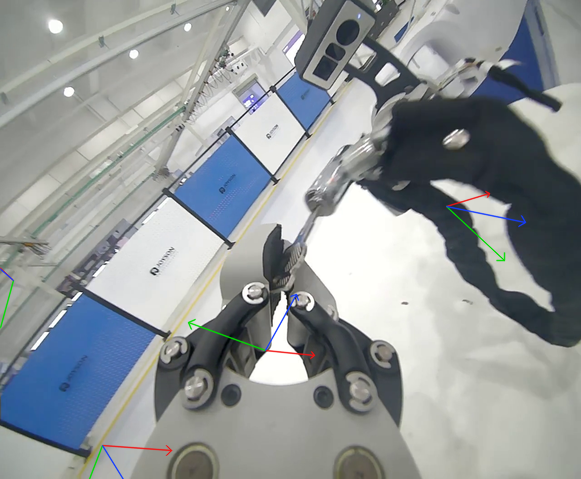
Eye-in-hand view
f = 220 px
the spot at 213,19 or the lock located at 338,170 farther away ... spot at 213,19
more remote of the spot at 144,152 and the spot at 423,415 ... spot at 144,152
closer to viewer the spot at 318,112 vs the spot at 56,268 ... spot at 56,268
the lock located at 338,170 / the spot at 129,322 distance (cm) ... 285
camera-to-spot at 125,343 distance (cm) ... 223
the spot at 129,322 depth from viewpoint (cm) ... 228
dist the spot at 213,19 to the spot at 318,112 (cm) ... 285
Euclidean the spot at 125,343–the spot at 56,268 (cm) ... 265
